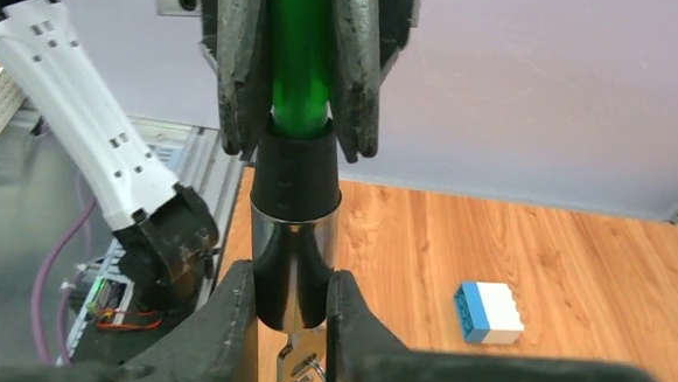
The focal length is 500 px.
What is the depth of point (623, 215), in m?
0.81
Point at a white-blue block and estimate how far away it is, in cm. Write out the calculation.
Location: (491, 326)
Edge pixels: (488, 283), (488, 344)
Span in pixels = 344 − 283 = 61 px
Actual span ≈ 7.0 cm
Depth = focal length × actual span / span in pixels = 500 × 7.0 / 61 = 57.4 cm
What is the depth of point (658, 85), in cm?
66.7
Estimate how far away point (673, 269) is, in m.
0.69
